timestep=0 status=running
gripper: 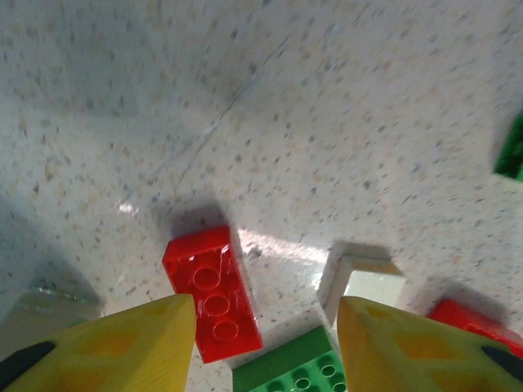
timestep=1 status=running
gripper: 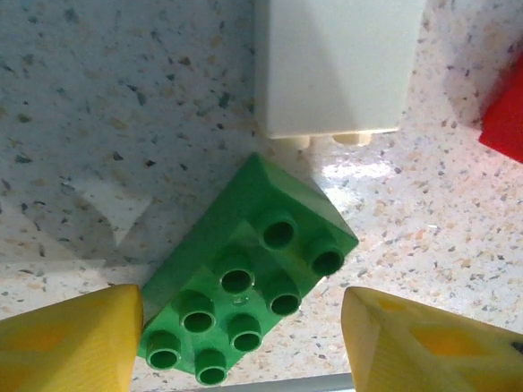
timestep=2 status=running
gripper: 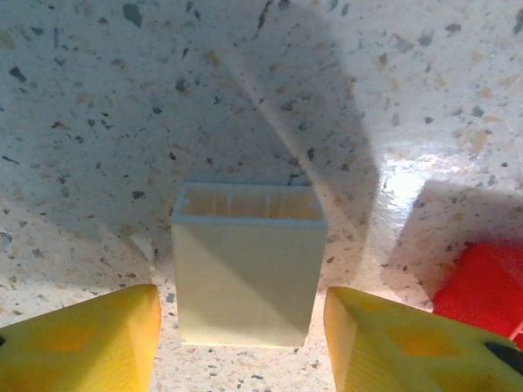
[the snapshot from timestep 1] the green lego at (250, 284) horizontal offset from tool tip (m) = right by 0.002
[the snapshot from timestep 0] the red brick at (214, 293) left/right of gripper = left
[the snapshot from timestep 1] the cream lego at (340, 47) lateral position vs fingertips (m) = right by 0.019
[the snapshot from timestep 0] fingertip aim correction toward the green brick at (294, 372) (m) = right by 0.016 / down by 0.096
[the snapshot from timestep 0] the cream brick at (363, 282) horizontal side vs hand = right
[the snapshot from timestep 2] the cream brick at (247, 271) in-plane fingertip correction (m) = right by 0.001 / up by 0.020
